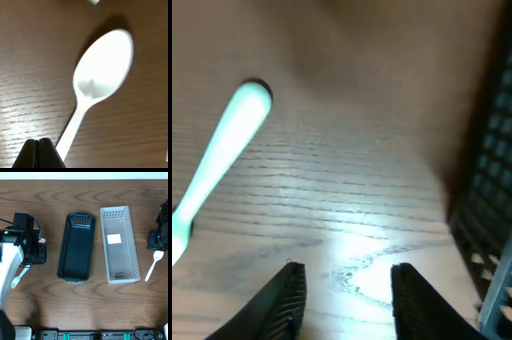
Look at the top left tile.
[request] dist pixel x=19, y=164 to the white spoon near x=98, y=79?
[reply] 13 centimetres
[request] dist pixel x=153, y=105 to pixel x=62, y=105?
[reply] 8 centimetres
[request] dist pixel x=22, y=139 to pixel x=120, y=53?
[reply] 11 centimetres
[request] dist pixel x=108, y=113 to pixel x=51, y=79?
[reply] 6 centimetres
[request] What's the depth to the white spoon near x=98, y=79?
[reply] 20 centimetres
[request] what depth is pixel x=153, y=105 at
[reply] 22 centimetres
